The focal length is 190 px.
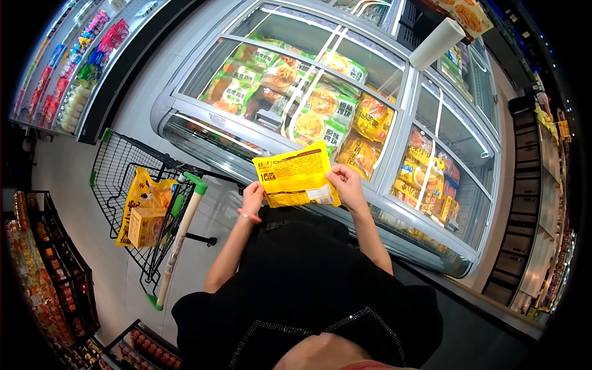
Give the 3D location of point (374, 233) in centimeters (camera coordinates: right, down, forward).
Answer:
(18.3, 10.8, 38.6)

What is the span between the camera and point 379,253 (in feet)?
1.258

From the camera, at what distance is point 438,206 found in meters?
0.922

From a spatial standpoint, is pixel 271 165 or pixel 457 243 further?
pixel 457 243

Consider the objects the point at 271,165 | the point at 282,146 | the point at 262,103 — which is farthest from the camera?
the point at 262,103

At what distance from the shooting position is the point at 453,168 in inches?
40.15

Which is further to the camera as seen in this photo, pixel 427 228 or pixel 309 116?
pixel 309 116

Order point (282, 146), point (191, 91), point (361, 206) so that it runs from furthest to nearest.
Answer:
point (191, 91)
point (282, 146)
point (361, 206)

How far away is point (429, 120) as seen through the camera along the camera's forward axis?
852 millimetres

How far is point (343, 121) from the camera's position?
0.790 meters

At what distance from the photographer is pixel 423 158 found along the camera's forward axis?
33.15 inches

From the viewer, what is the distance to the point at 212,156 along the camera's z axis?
707 millimetres

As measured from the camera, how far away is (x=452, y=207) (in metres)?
0.891

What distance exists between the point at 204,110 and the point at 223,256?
17.20 inches

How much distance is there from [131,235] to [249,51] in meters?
0.995

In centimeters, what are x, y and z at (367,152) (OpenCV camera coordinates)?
(40.9, -17.8, 97.8)

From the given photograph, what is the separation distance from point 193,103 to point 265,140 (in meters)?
0.283

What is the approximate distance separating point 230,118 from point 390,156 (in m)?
0.520

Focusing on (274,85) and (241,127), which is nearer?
(241,127)

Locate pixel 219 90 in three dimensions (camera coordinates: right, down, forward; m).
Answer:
(-0.339, -0.442, 0.759)

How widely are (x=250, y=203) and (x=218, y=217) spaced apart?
3.424 feet

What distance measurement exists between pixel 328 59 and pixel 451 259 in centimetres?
133.1

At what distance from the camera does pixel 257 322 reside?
6.72 inches
